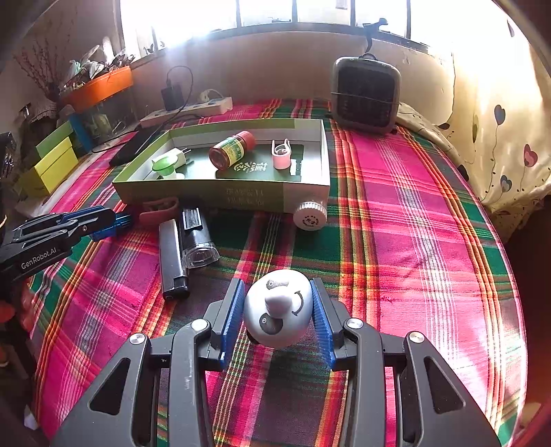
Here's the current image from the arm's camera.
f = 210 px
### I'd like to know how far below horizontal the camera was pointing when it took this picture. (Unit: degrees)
47°.

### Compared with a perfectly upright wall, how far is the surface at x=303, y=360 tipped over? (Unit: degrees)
90°.

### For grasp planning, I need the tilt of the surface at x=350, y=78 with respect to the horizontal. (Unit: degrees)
83°.

